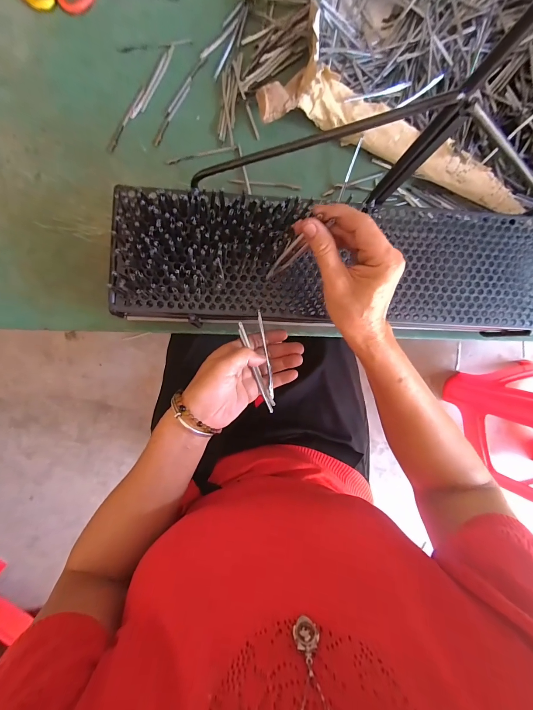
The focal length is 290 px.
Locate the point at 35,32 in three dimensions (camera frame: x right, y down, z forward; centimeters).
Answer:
(-31.2, -43.5, 39.1)

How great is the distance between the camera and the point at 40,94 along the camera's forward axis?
0.392 meters

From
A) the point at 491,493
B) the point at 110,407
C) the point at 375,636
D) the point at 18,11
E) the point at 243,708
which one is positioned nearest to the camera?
the point at 243,708

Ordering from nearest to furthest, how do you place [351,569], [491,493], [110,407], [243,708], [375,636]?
[243,708]
[375,636]
[351,569]
[491,493]
[110,407]

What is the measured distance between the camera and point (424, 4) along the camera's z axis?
40.9 cm

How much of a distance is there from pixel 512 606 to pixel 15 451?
1.325 meters

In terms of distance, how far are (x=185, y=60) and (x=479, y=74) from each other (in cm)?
41.2

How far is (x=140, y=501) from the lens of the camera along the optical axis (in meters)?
0.304

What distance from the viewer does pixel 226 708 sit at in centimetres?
16.1

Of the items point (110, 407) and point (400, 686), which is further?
point (110, 407)

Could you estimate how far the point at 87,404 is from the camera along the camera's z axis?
39.52 inches

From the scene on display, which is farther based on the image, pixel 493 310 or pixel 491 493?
pixel 493 310

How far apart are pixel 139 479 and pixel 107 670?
0.144 meters

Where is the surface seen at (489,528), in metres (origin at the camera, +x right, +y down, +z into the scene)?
(0.184, 0.143, 0.239)

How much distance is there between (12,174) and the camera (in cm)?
39.4

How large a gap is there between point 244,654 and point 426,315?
442mm

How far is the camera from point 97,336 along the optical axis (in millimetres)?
944

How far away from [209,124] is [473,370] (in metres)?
1.201

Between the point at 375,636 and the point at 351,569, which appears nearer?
the point at 375,636

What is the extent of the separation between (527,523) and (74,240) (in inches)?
51.23

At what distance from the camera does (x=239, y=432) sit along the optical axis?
17.99 inches

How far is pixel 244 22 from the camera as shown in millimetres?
412

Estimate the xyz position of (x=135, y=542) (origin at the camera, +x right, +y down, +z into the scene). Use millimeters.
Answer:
(-135, 193, 298)
